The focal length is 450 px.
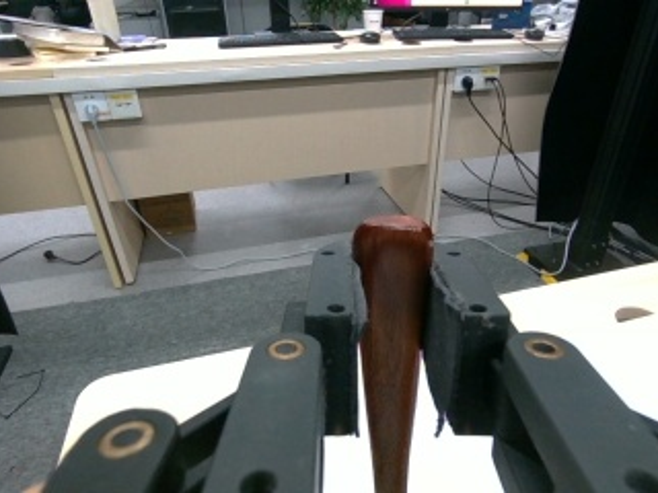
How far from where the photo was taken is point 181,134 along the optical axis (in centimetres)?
142.4

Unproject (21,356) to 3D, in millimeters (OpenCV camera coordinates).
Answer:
(-908, 326, 1348)

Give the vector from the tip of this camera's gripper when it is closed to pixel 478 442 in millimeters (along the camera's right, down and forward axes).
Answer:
(94, 137, 208)

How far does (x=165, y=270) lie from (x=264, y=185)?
823 mm

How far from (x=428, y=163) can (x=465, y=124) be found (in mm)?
196

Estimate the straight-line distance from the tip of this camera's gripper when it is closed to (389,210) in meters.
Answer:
2.005

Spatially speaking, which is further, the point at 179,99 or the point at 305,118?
the point at 305,118

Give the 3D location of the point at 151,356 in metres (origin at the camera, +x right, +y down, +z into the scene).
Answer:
(-0.520, 0.323, 1.325)

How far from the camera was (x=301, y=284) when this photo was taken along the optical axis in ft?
5.279

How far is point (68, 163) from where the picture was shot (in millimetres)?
1394

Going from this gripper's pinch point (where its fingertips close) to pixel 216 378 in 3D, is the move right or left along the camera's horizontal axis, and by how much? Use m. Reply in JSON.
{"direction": "left", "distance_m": 0.118}

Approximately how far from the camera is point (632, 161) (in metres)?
1.377

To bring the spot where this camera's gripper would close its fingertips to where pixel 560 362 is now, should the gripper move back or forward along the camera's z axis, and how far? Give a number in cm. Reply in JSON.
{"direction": "back", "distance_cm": 5.1}

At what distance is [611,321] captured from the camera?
44.9 centimetres

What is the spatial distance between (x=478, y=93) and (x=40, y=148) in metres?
1.436

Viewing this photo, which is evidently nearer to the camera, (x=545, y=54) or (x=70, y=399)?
(x=70, y=399)

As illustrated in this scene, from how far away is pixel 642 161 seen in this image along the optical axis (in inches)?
54.72

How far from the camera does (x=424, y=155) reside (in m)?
1.695

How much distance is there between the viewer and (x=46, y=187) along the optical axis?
55.92 inches

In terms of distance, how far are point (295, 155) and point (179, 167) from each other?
38.3cm

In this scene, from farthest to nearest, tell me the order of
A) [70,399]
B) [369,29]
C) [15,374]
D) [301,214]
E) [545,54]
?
[301,214] > [369,29] > [545,54] > [15,374] > [70,399]

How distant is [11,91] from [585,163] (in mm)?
1762

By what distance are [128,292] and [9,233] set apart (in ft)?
2.768

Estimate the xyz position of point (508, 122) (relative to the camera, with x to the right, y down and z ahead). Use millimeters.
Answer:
(688, -475, 1663)

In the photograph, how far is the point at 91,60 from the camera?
4.414ft

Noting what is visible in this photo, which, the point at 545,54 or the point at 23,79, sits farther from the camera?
the point at 545,54

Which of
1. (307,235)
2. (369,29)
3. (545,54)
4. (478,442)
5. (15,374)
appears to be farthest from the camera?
(307,235)
